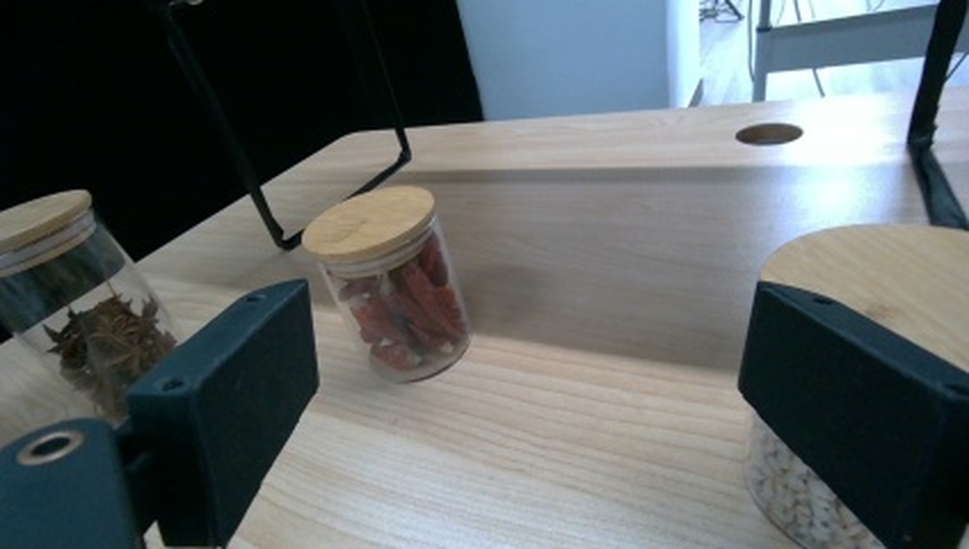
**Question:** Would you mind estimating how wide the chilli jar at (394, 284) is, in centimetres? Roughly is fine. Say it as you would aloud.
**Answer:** six centimetres

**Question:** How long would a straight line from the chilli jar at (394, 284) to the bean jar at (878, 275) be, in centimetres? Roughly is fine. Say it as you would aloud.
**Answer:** eighteen centimetres

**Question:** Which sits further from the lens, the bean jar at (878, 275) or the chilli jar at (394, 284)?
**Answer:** the chilli jar

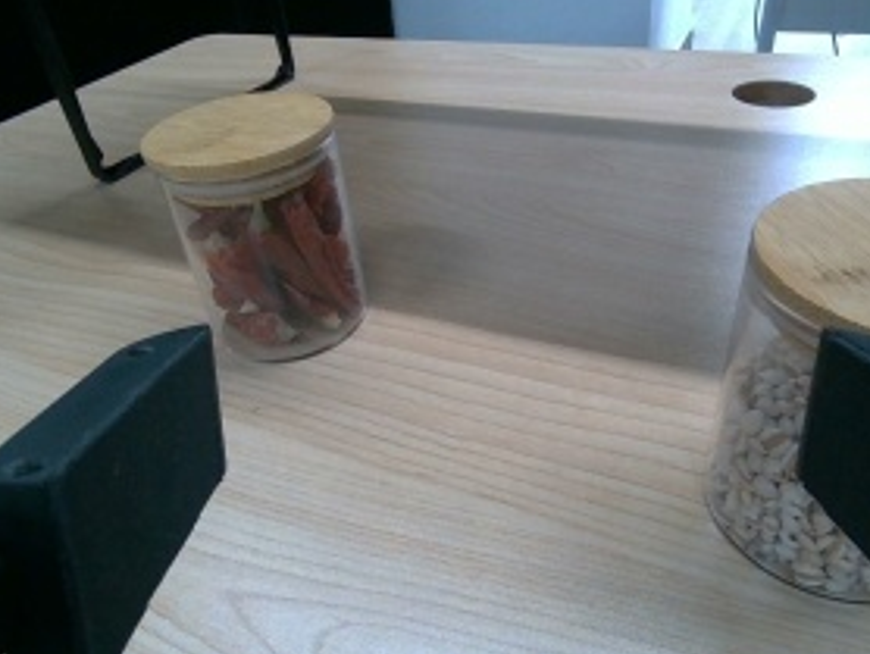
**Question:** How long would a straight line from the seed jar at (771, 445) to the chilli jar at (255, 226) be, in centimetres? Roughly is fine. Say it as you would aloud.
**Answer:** seventeen centimetres

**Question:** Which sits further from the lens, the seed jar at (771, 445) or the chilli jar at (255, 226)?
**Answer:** the chilli jar

